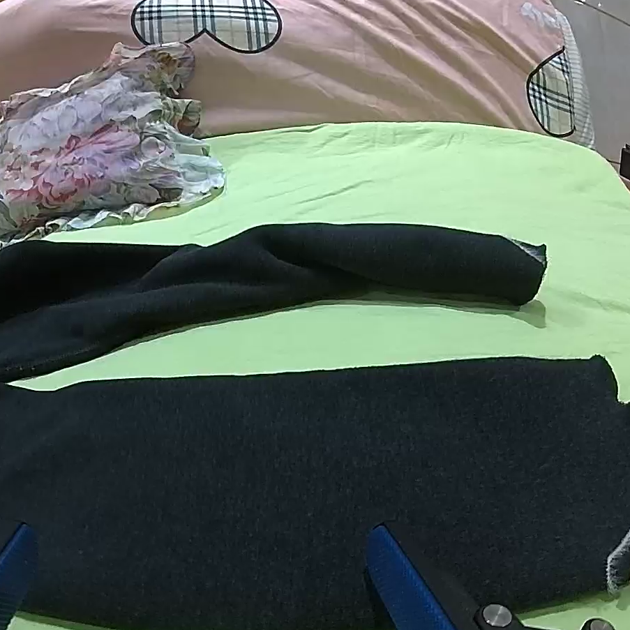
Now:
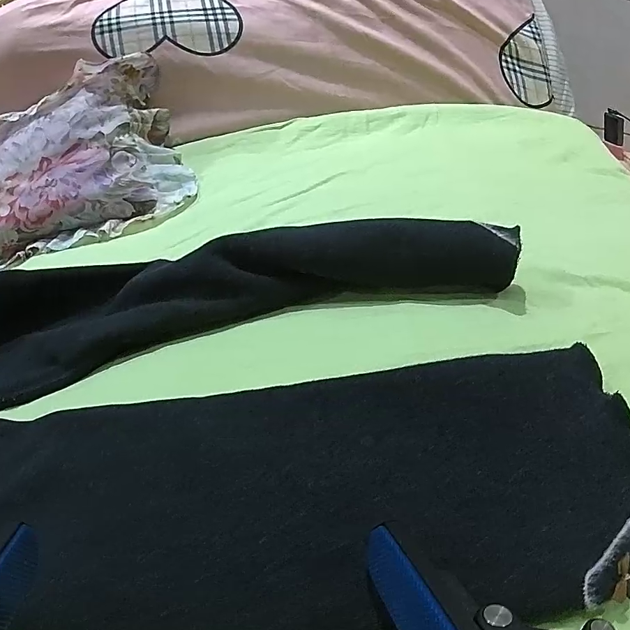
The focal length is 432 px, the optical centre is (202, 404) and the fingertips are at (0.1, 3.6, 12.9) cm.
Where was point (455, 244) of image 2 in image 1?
[485, 255]
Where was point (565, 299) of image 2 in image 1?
[580, 318]
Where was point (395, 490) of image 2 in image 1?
[433, 474]
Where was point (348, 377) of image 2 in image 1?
[390, 367]
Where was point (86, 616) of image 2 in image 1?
[102, 590]
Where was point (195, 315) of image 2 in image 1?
[230, 299]
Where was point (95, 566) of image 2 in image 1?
[124, 535]
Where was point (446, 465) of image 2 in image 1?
[480, 453]
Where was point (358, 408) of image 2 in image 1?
[398, 396]
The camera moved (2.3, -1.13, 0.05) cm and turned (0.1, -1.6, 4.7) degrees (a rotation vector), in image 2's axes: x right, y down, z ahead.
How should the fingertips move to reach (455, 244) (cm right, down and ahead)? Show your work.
Same point in image 1: (485, 255)
Lens distortion: too large to triangulate
Depth ≈ 19.0 cm
Right of the camera ≈ 13.6 cm
Down from the camera ≈ -8.6 cm
From the fingertips = (right, down, depth) - fingertips = (13.6, -8.6, 19.0) - (0.1, 3.6, 12.9) = (13.5, -12.2, 6.1) cm
If I closed now, would that point be between the fingertips? no
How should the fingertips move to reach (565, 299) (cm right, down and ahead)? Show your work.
Same point in image 1: (580, 318)
Lens distortion: too large to triangulate
Depth ≈ 17.2 cm
Right of the camera ≈ 20.4 cm
Down from the camera ≈ -5.9 cm
From the fingertips = (right, down, depth) - fingertips = (20.4, -5.9, 17.2) - (0.1, 3.6, 12.9) = (20.3, -9.5, 4.3) cm
If I closed now, would that point be between the fingertips? no
